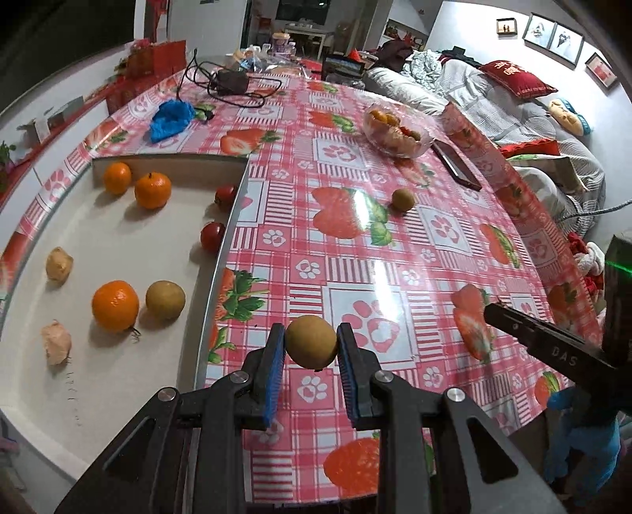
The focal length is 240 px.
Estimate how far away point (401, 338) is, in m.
0.17
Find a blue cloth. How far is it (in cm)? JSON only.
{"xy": [174, 115], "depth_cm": 27.9}
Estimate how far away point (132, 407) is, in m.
0.10
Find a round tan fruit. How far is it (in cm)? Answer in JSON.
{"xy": [310, 338], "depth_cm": 9.8}
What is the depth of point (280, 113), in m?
0.35
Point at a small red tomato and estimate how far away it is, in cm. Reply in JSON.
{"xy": [211, 236], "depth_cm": 16.7}
